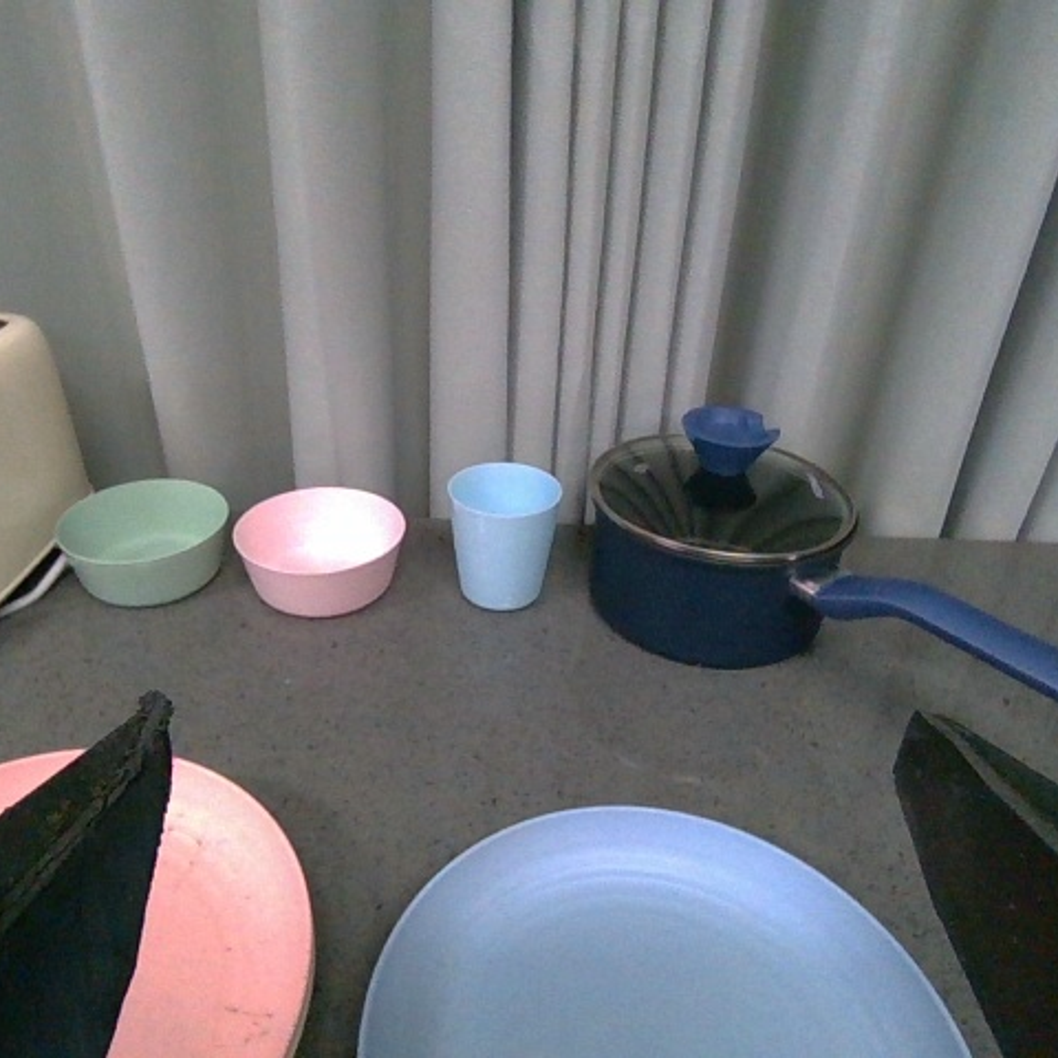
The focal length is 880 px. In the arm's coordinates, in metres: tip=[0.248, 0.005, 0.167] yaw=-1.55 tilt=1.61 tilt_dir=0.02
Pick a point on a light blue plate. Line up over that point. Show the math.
Light blue plate: pixel (653, 951)
Spot straight below the gripper: below the image
Gap right in the image: about 0.069 m
Gap up in the image: about 0.172 m
Image right, in the arm's axes = (cos(yaw), sin(yaw)) = (cos(-1.55), sin(-1.55)) = (0.021, -1.000)
Image up, in the arm's axes = (-sin(yaw), cos(yaw)) = (1.000, 0.021)
Move = gap right * image right + gap up * image up = 0.069 * (0.021, -1.000) + 0.172 * (1.000, 0.021) = (0.173, -0.065) m
Target = tip + move = (0.248, 0.005) + (0.173, -0.065) = (0.421, -0.060) m
Distance to move = sqrt(0.173^2 + (-0.065)^2) = 0.185 m
Lined up already (within 0.02 m)? 0.185 >= 0.02, so no
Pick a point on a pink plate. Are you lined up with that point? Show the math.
Pink plate: pixel (225, 904)
Spot straight below the gripper: below the image
Gap right in the image: about -0.115 m
Gap up in the image: about 0.182 m
Image right, in the arm's axes = (cos(yaw), sin(yaw)) = (cos(-1.55), sin(-1.55)) = (0.021, -1.000)
Image up, in the arm's axes = (-sin(yaw), cos(yaw)) = (1.000, 0.021)
Move = gap right * image right + gap up * image up = -0.115 * (0.021, -1.000) + 0.182 * (1.000, 0.021) = (0.180, 0.119) m
Target = tip + move = (0.248, 0.005) + (0.180, 0.119) = (0.428, 0.124) m
Distance to move = sqrt(0.180^2 + 0.119^2) = 0.216 m
Lined up (within 0.02 m)? 0.216 >= 0.02, so no
